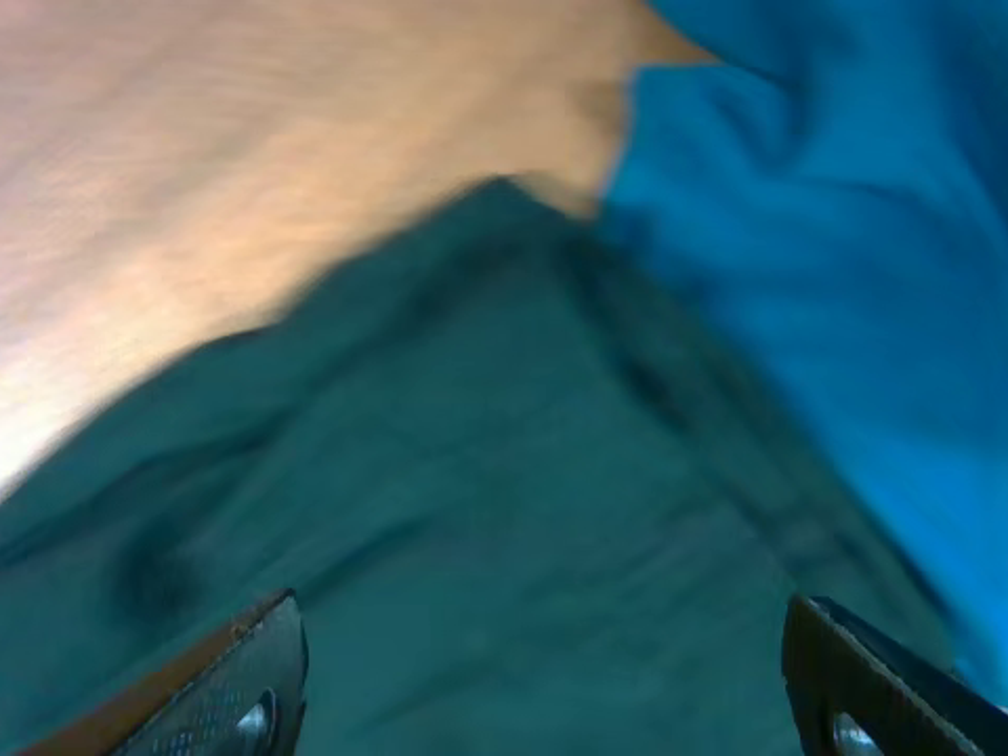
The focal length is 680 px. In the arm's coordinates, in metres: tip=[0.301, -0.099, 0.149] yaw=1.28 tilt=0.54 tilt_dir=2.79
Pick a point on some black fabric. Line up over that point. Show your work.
Black fabric: pixel (484, 454)
Going straight down, the gripper lands at: (545, 517)
Offset right in the image ~ -0.022 m
Offset up in the image ~ 0.022 m
Image right, in the arm's axes = (cos(yaw), sin(yaw)) = (cos(1.28), sin(1.28)) = (0.287, 0.958)
Image up, in the arm's axes = (-sin(yaw), cos(yaw)) = (-0.958, 0.287)
Move = offset right * image right + offset up * image up = -0.022 * (0.287, 0.958) + 0.022 * (-0.958, 0.287) = (-0.027, -0.015) m
Target = tip + move = (0.301, -0.099) + (-0.027, -0.015) = (0.274, -0.114) m
Distance to move = sqrt((-0.027)**2 + (-0.015)**2) = 0.031 m
Already lined up (within 0.02 m)? 0.031 >= 0.02, so no
